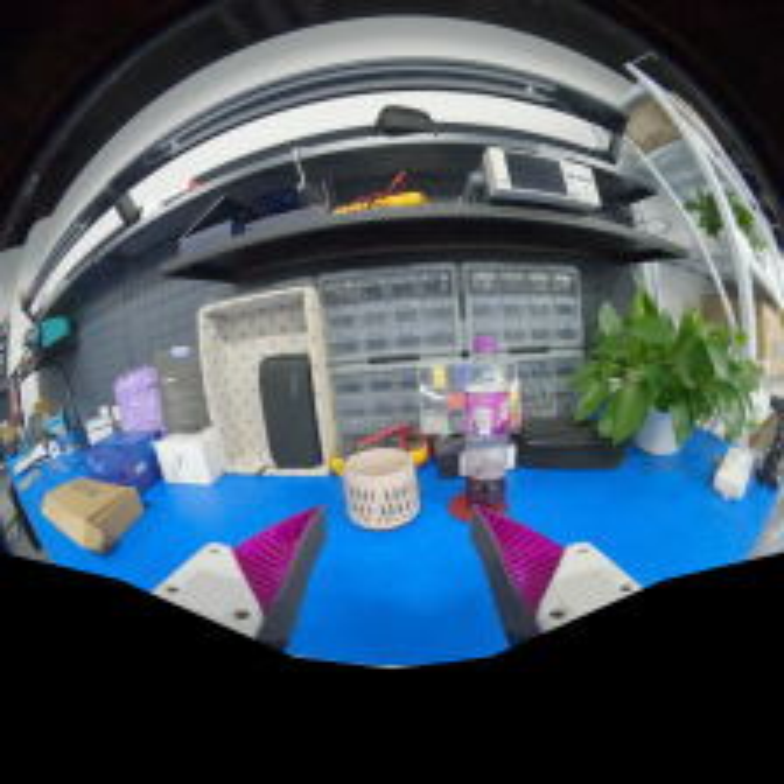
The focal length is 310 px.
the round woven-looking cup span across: 0.08 meters
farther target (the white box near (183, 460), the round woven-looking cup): The white box
